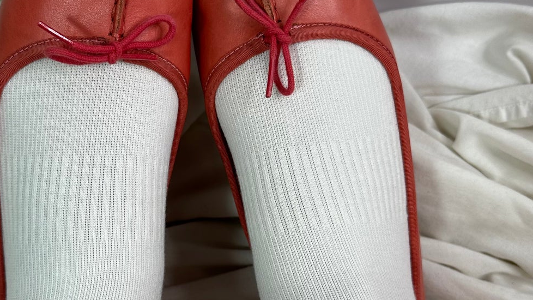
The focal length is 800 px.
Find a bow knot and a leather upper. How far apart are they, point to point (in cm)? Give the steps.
Bow knot: at (110, 45), depth ~ 34.9 cm
Leather upper: at (93, 2), depth ~ 35.0 cm
Offset across the image ~ 2.0 cm
Depth offset = 35.0 - 34.9 = 0.1 cm
Straight-line distance = sqrt(offset across the image**2 + depth offset**2) = sqrt(2.0**2 + 0.1**2) = 2.0 cm
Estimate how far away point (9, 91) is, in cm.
36.5
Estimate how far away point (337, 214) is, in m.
0.353
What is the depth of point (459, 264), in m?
0.384
